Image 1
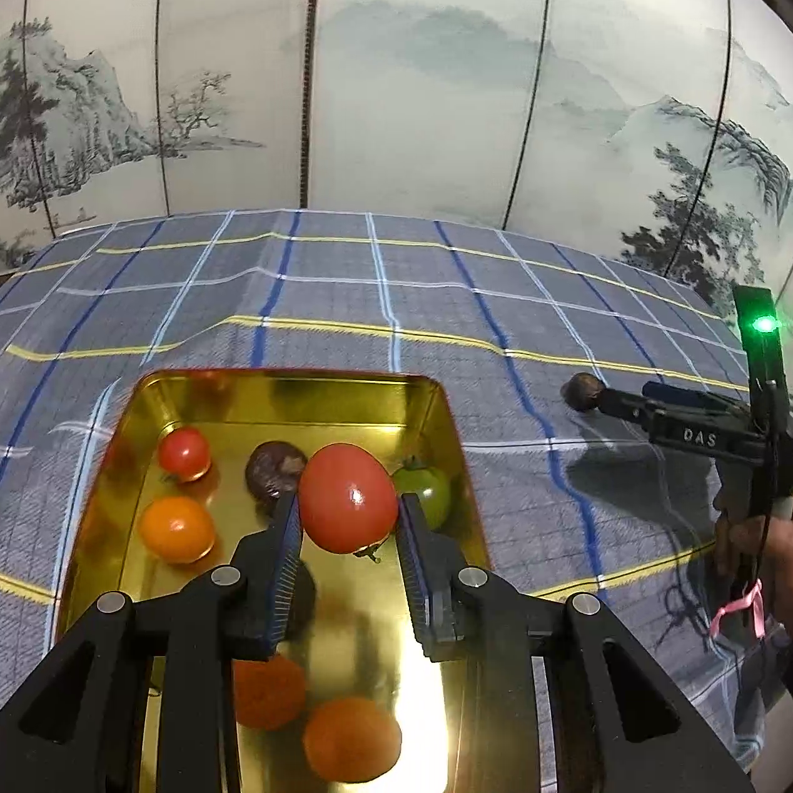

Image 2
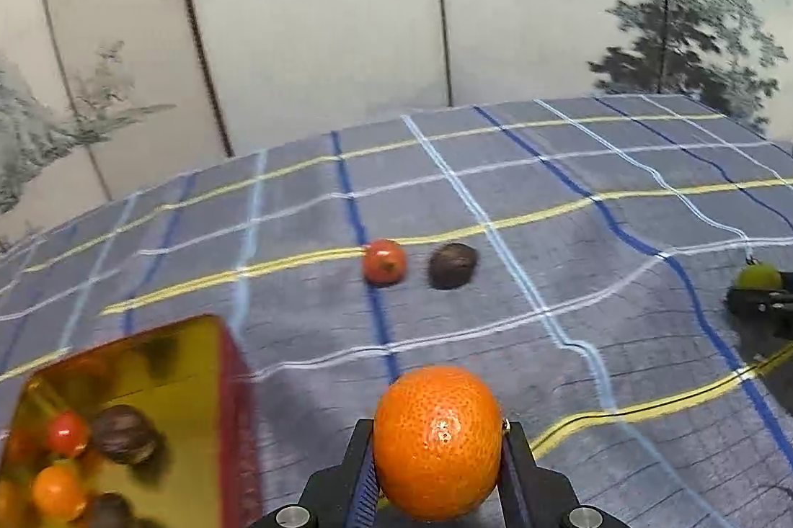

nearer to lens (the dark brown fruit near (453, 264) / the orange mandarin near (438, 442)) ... The orange mandarin.
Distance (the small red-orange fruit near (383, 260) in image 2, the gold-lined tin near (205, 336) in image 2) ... 5.2 inches.
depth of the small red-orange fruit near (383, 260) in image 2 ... 12.0 inches.
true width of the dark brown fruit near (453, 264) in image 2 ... 1.4 inches.
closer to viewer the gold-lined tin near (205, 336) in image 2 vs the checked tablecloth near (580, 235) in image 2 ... The gold-lined tin.
